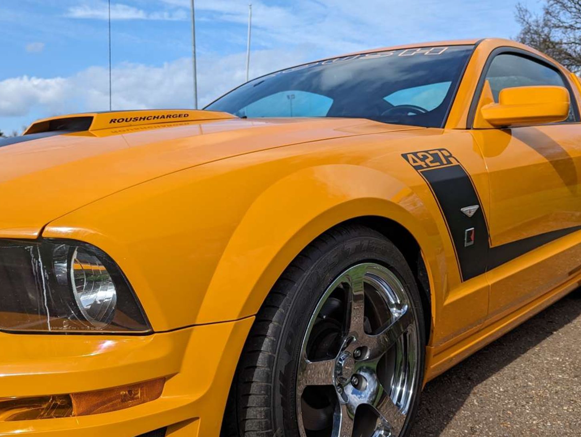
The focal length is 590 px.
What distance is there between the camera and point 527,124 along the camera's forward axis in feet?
7.63

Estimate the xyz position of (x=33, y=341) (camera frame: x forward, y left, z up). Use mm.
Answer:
(1092, 482, -231)

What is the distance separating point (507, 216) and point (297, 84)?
115 centimetres

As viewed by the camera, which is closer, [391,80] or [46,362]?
[46,362]

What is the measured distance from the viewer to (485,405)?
89.7 inches

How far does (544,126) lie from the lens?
8.91 ft

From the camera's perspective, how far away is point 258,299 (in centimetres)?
128

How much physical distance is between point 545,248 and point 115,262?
1.99 m

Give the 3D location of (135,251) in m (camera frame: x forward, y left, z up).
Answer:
(1.14, 0.30, -0.06)

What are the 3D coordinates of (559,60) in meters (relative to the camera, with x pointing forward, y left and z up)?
(18.62, -8.25, 4.85)

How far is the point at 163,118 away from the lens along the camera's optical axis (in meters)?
2.00

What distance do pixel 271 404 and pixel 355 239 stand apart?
18.7 inches

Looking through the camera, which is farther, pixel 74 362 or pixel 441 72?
pixel 441 72

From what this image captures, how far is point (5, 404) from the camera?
1.06 m

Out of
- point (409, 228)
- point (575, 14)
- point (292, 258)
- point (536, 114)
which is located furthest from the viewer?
point (575, 14)

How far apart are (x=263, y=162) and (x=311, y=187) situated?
13cm

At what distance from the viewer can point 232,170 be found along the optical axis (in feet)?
4.45

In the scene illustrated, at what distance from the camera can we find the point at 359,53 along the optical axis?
2.90 meters

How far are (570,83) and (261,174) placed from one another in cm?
264

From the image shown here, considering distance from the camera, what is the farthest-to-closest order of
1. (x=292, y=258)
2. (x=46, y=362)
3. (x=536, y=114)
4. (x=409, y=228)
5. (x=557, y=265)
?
(x=557, y=265) → (x=536, y=114) → (x=409, y=228) → (x=292, y=258) → (x=46, y=362)

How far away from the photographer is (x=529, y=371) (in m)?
2.61

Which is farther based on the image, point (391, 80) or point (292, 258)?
point (391, 80)

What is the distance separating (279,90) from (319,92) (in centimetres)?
28
